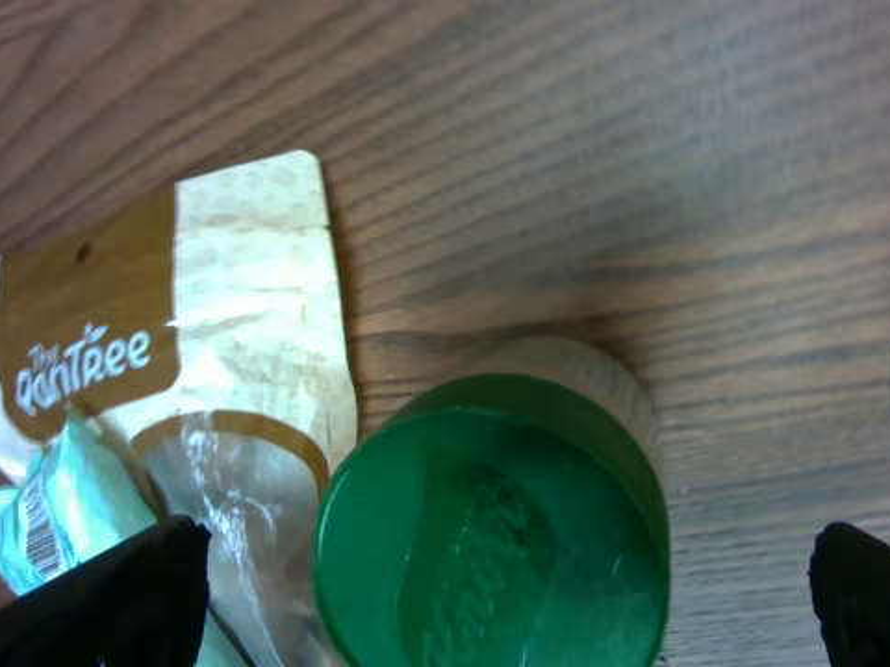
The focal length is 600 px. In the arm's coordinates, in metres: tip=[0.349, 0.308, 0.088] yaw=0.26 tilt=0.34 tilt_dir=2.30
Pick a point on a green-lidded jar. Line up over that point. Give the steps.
Green-lidded jar: pixel (490, 528)
Where the gripper would land: (531, 528)
Error right in the image: about -0.007 m
Error up in the image: about 0.000 m
Image right, in the arm's axes = (cos(yaw), sin(yaw)) = (cos(0.26), sin(0.26)) = (0.966, 0.257)
Image up, in the arm's axes = (-sin(yaw), cos(yaw)) = (-0.257, 0.966)
Move = error right * image right + error up * image up = -0.007 * (0.966, 0.257) + 0.000 * (-0.257, 0.966) = (-0.007, -0.002) m
Target = tip + move = (0.349, 0.308) + (-0.007, -0.002) = (0.342, 0.306) m
Length of the move = sqrt((-0.007)^2 + (-0.002)^2) = 0.007 m
Lined up before moving (within 0.02 m)? 0.007 < 0.02, so yes
